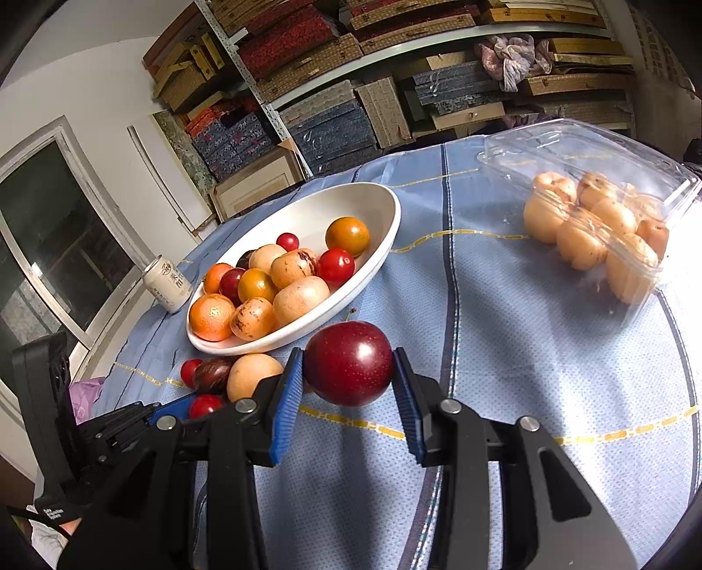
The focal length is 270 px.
Estimate the distance from the camera to the plum at <349, 362>. Report lengths in inches.
Answer:
Around 4.0 inches.
Distance from camera: which is greater, the spot at <162, 285> or the cloth at <527, 373>?
Answer:
The spot at <162, 285>.
Which one is farther, camera-wise: the spot at <305, 428> or the spot at <153, 143>?
Answer:
The spot at <153, 143>.
Given the spot at <187, 373> and the spot at <232, 296>, return the one closer to the camera.
Answer:
The spot at <187, 373>.
distance from camera to the spot at <319, 450>? Report lengths in inches.
Answer:
Around 5.4 inches.
I need the actual distance from the cloth at <527, 373> to the spot at <153, 143>, not the on-screen one. Report lengths in inches.
Answer:
Around 72.3 inches.
